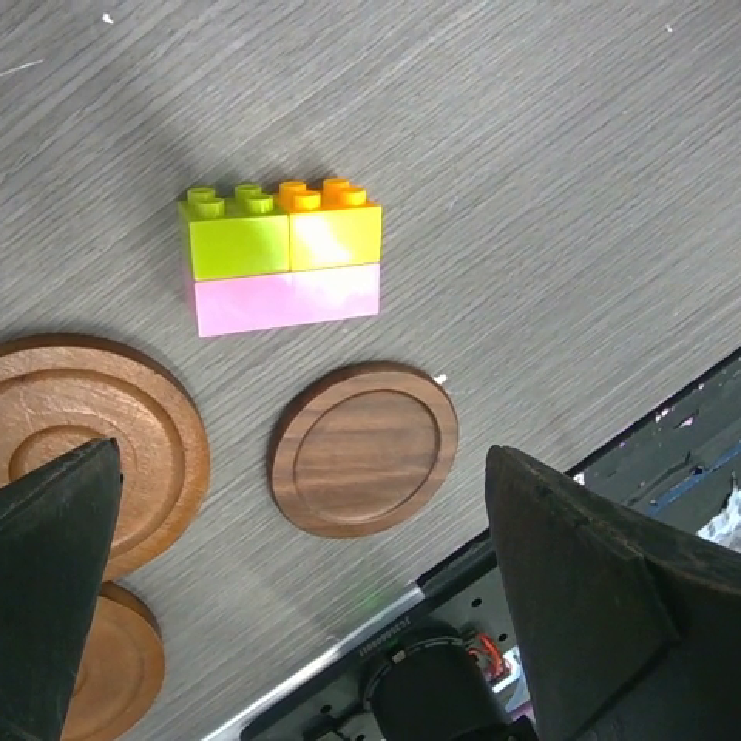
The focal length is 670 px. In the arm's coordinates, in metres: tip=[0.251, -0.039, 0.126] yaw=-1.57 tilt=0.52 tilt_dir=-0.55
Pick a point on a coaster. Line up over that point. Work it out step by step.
Coaster: at (54, 392)
Spot straight below the gripper: (231, 327)
Error right in the picture ≈ -0.062 m
Error up in the picture ≈ -0.026 m
Picture right, in the arm's axes = (cos(yaw), sin(yaw)) = (cos(-1.57), sin(-1.57)) = (0.001, -1.000)
Picture up, in the arm's axes = (-sin(yaw), cos(yaw)) = (1.000, 0.001)
Move = error right * picture right + error up * picture up = -0.062 * (0.001, -1.000) + (-0.026) * (1.000, 0.001) = (-0.026, 0.062) m
Target = tip + move = (0.251, -0.039) + (-0.026, 0.062) = (0.225, 0.023) m
Distance to move = sqrt((-0.026)^2 + 0.062^2) = 0.067 m
Lined up before moving (within 0.02 m)? 0.067 >= 0.02, so no
